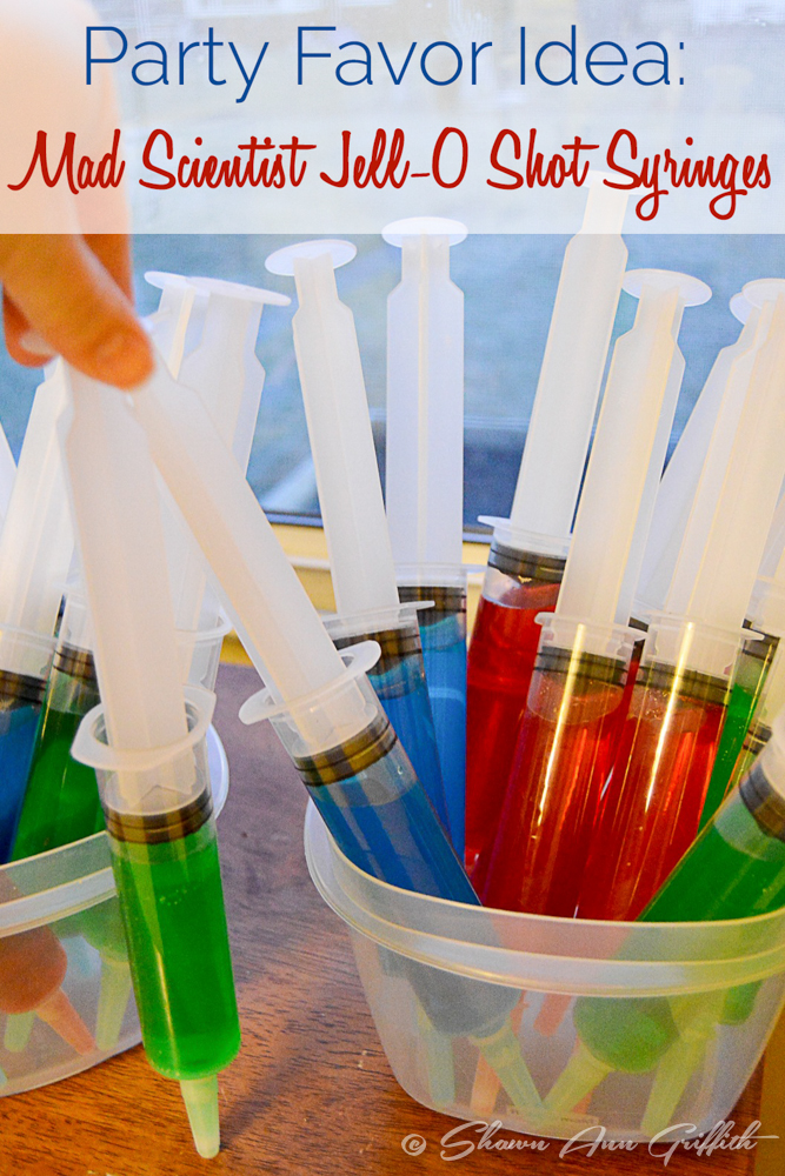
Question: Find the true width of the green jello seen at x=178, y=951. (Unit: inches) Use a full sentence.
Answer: From the image, the width of the green jello seen at x=178, y=951 is estimated at 1.0 inches.

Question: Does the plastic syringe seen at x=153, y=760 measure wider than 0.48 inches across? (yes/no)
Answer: yes

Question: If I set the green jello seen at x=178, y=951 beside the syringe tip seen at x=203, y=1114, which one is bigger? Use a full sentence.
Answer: Looking at the green jello seen at x=178, y=951 and the syringe tip seen at x=203, y=1114, the one that is larger in reality is the green jello.

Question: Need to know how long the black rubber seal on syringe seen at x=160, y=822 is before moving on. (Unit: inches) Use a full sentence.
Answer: The true length of the black rubber seal on syringe seen at x=160, y=822, not its pixel size, is 1.1 inches.

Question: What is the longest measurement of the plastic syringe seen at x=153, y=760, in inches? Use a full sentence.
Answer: A ruler laid along the plastic syringe seen at x=153, y=760 would read about 7.7 inches.

